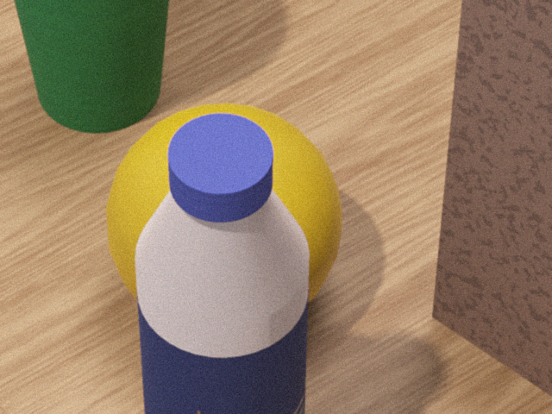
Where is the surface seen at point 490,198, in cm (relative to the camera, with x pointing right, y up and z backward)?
(6.9, 0.3, -78.3)

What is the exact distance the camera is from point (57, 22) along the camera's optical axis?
0.852m

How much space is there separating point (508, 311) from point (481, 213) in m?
0.043

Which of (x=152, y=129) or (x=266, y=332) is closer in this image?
(x=266, y=332)

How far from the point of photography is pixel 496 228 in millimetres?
791

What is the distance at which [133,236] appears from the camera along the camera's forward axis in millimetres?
805

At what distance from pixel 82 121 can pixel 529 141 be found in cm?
21.1

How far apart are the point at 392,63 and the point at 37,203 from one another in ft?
0.485

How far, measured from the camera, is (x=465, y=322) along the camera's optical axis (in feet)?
2.755

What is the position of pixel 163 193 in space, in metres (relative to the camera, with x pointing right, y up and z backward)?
(-0.037, 0.004, -0.799)

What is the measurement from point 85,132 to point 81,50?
1.98 inches

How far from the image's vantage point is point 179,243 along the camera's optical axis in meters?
0.706

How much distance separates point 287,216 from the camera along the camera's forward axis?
0.721m

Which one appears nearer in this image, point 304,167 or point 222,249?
point 222,249

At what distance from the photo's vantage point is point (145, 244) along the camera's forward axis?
0.723 metres

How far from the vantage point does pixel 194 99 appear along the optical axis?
916 mm

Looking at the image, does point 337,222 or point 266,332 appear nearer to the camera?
point 266,332

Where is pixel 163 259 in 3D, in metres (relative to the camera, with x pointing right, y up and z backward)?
(-0.033, -0.015, -0.713)

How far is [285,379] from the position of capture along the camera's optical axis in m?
0.750

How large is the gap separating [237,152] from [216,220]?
0.020 m

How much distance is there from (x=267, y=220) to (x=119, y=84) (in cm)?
19.1
